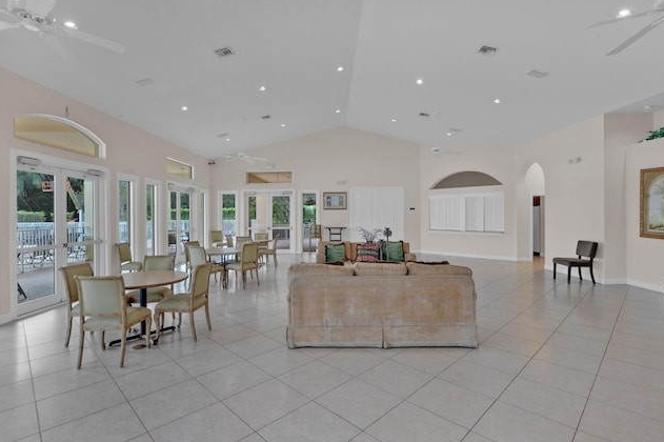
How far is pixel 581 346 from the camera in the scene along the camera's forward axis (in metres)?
3.51

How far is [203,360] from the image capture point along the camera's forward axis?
3245 millimetres

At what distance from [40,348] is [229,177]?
8.36m

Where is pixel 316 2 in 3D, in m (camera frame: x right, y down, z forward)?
(-0.21, -2.85, 4.37)

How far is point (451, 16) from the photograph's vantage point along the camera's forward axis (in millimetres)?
4334

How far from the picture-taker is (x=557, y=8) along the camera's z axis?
12.7 ft

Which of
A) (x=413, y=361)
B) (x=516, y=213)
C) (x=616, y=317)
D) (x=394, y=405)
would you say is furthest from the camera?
(x=516, y=213)

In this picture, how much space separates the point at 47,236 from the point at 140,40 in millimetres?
3179

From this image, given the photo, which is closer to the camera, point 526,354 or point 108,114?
point 526,354

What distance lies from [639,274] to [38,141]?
33.3 ft

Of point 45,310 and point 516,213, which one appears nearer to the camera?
point 45,310

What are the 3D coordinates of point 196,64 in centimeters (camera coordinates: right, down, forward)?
(-208, -239, 511)

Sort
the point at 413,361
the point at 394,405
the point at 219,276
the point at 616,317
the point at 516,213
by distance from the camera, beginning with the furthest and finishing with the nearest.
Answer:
the point at 516,213 → the point at 219,276 → the point at 616,317 → the point at 413,361 → the point at 394,405

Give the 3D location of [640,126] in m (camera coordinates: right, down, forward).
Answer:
(5.85, -1.79, 6.35)

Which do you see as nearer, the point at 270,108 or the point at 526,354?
the point at 526,354

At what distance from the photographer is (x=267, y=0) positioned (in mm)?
4068

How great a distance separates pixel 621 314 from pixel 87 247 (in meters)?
8.32

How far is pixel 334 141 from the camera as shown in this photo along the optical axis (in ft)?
36.8

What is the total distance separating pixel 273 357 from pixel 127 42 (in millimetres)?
4195

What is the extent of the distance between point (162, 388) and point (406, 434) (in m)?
1.93

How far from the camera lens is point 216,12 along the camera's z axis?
4029 mm

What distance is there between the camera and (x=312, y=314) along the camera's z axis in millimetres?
3493

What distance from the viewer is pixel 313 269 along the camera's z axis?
356cm
